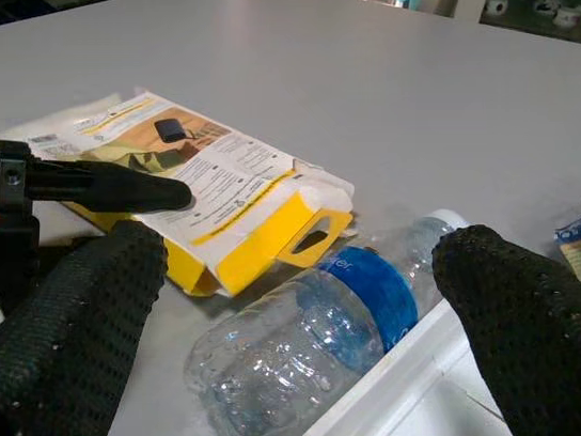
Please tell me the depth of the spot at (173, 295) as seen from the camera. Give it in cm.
Roughly 20.0 centimetres.
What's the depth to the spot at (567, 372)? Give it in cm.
Roughly 6.5 centimetres.
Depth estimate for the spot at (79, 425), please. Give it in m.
Roughly 0.063 metres.
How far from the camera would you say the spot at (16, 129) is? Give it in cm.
Roughly 29.4 centimetres.
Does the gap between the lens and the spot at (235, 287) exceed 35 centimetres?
No.
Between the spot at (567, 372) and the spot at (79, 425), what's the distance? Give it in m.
Roughly 0.071 metres.
